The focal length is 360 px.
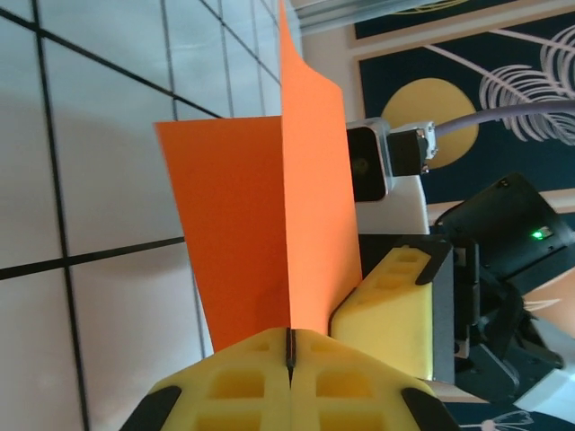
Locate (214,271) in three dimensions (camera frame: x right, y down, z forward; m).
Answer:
(-0.029, 0.022, 0.143)

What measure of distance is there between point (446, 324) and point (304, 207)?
0.258 ft

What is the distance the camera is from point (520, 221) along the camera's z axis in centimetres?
21.5

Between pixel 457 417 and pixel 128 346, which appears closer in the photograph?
pixel 128 346

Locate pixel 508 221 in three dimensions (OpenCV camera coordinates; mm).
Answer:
(138, 2, 218)

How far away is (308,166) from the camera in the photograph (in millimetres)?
108

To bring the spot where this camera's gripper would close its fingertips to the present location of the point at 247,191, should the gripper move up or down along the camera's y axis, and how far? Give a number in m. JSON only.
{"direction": "up", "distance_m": 0.045}

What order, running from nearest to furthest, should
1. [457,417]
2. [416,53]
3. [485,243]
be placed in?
[485,243]
[457,417]
[416,53]

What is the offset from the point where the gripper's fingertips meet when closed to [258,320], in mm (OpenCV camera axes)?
(-13, 8, 51)

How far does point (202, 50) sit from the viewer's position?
0.296 m

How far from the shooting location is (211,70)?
0.309 m

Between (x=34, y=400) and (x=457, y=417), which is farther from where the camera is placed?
(x=457, y=417)

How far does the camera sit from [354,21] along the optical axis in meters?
0.723

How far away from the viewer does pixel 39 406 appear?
0.135 metres

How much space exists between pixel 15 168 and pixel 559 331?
0.375m

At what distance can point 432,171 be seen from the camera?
2.311 ft

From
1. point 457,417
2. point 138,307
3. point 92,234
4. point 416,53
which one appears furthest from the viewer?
point 416,53

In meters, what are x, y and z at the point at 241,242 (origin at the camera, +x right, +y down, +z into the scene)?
(-0.018, 0.010, 0.144)

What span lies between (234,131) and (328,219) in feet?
0.195

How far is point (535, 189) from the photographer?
21.5 centimetres

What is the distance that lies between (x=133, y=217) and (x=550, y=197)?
71.7cm

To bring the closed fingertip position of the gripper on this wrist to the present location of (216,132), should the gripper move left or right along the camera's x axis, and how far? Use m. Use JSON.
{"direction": "left", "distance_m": 0.030}

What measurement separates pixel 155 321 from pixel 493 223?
214mm

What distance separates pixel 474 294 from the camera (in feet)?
0.570

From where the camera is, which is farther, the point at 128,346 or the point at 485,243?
the point at 485,243

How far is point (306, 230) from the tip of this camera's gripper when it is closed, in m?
0.034

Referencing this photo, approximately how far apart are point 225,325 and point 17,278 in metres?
0.080
